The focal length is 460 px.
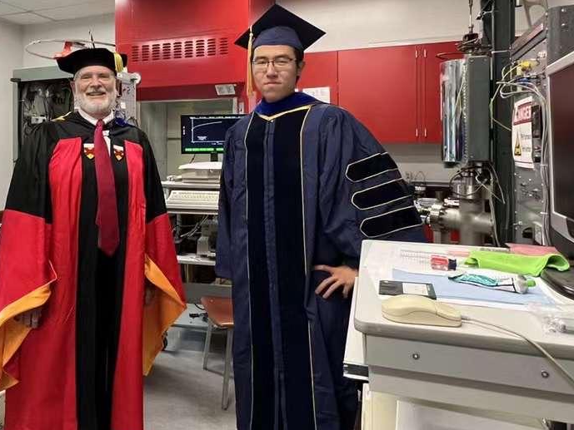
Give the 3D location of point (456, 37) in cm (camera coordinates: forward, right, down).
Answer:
(371, 125, -139)

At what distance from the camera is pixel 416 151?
13.1 ft

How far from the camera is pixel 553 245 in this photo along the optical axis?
1.41 m

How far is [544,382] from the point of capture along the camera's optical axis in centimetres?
69

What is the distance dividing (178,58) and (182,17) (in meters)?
0.32

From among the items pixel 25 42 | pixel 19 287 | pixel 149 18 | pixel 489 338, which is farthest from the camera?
pixel 25 42

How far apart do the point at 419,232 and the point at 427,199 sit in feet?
6.43

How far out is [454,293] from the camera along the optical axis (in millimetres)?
838

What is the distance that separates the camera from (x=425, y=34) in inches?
148

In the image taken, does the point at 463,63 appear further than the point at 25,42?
No

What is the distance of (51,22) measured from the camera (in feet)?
13.9

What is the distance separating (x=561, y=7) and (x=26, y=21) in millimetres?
4738

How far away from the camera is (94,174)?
5.18ft

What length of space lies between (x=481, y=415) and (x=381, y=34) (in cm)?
330

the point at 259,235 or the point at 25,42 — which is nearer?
the point at 259,235

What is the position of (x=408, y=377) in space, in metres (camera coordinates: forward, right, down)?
(0.73, 0.15, 0.21)

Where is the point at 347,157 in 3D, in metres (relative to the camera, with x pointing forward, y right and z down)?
(1.52, 0.17, -0.20)

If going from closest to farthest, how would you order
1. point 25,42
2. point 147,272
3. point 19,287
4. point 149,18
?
point 19,287
point 147,272
point 149,18
point 25,42

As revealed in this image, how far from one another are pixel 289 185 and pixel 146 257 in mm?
657

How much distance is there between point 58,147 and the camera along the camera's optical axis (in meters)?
1.52

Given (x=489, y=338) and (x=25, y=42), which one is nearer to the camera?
(x=489, y=338)

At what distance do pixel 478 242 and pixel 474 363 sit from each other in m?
1.46

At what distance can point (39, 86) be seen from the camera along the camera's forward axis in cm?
323
